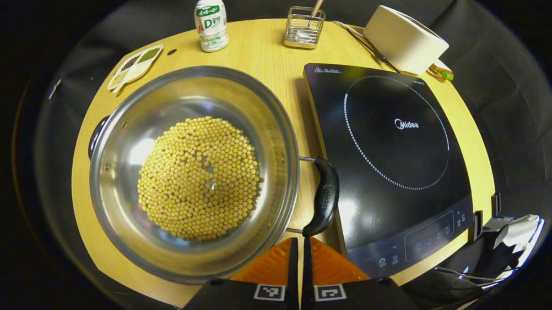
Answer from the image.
Which sits closer to the camera, the table @ (x=271, y=57) or the induction cooktop @ (x=392, y=150), in this frame?
The induction cooktop

How far is the pot @ (x=194, y=172) from me, looking through this camera?
0.208 m

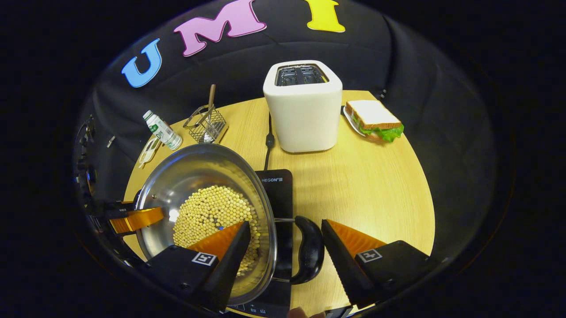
Which sits closer to the camera, the white-bread sandwich @ (x=373, y=118) or the flat black induction cooktop @ (x=278, y=185), in this frame?
The flat black induction cooktop

How far is the boxy cream-white toaster @ (x=303, y=110) from me, looking through this camera?
0.190 m

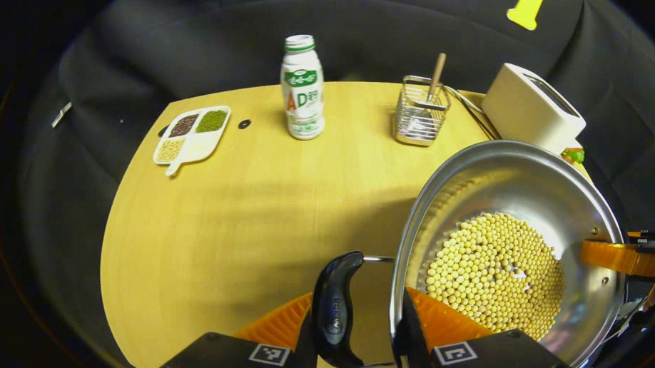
Which sits closer to the camera, the surface at (x=442, y=120) or the beans @ (x=493, y=272), in this frame?
The beans @ (x=493, y=272)

How far is the surface at (x=352, y=75) from me, looking through this camera?
0.551 m

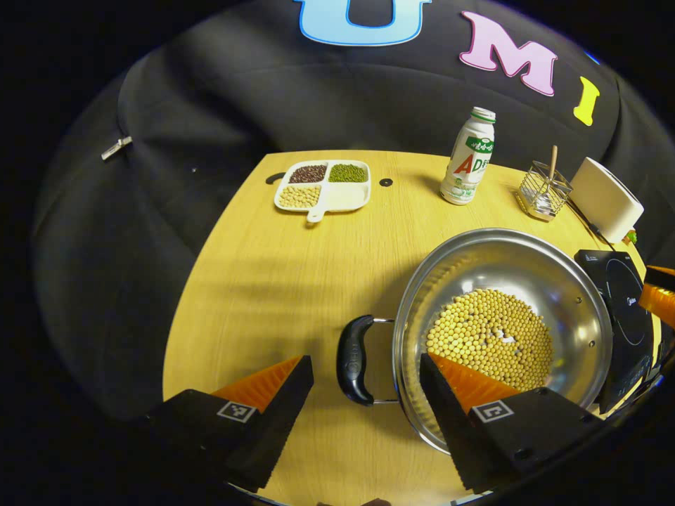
Which sits closer to the camera, the pot @ (x=500, y=330) or the sorted tray @ (x=325, y=186), in this frame?
The pot

How far is the table @ (x=265, y=280) from me, looking through this camera?
0.279 m

